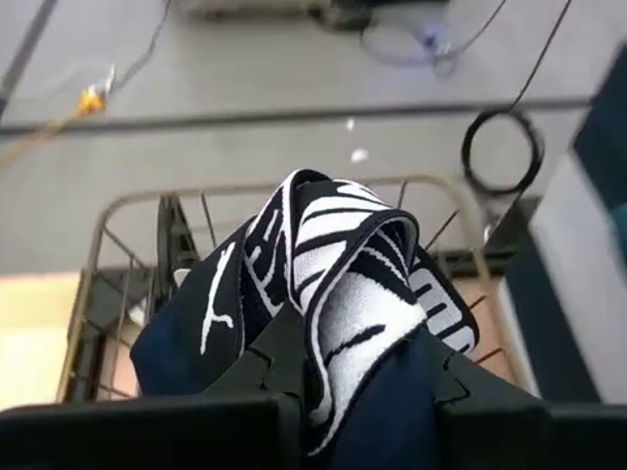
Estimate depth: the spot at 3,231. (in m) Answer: 1.399 meters
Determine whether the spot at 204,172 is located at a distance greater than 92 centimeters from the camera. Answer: Yep
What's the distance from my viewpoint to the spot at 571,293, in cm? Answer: 24.8 centimeters
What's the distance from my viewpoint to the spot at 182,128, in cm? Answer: 169.4 centimeters
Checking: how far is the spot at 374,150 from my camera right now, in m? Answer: 1.629 meters
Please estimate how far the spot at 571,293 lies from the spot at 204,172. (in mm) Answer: 1444 millimeters
